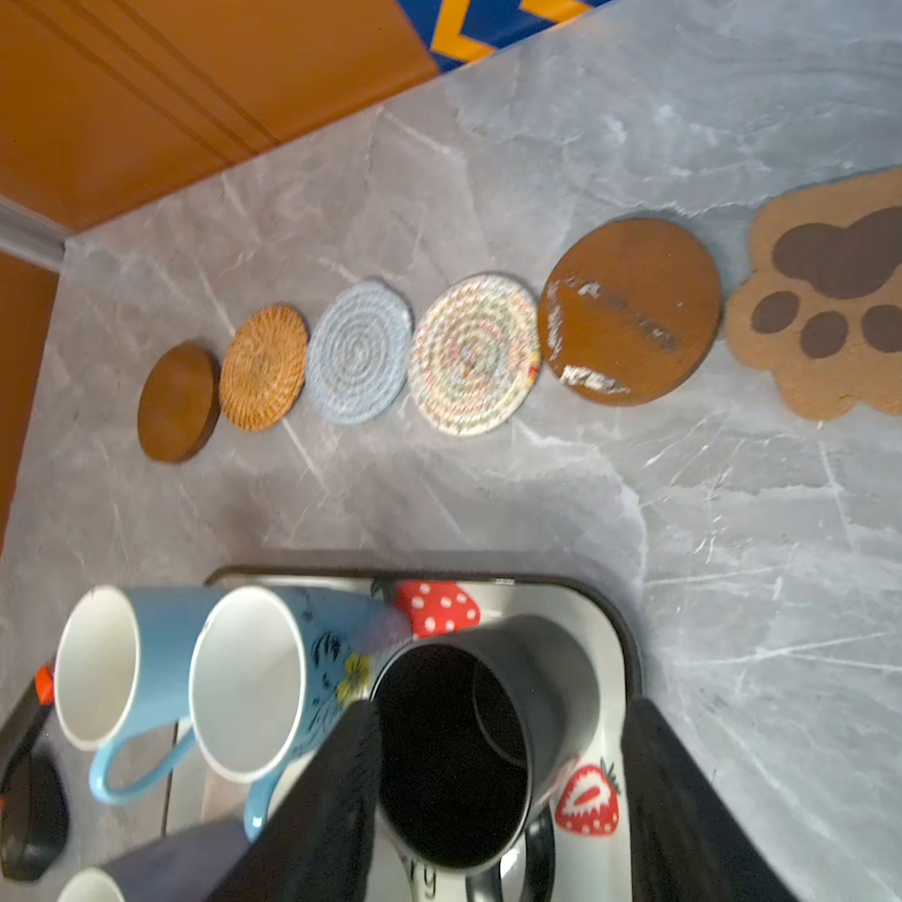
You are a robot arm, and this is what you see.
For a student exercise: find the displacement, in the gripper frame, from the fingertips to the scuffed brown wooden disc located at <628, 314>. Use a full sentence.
Measured from the fingertips in the gripper frame, the scuffed brown wooden disc located at <628, 314> lies 0.074 metres to the right, 0.013 metres up and 0.236 metres forward.
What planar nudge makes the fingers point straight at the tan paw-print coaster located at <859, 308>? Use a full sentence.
The in-plane displacement between the gripper axis and the tan paw-print coaster located at <859, 308> amounts to 0.178 metres to the right and 0.027 metres up.
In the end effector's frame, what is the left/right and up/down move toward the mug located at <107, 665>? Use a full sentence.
In the end effector's frame, pointing the fingers straight at the mug located at <107, 665> calls for a shift of 0.247 metres to the left and 0.174 metres down.
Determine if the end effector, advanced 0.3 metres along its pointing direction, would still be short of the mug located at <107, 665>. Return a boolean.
False
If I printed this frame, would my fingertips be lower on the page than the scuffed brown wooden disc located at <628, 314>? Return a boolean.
True.
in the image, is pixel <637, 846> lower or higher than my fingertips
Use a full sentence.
Pixel <637, 846> is lower in the image.
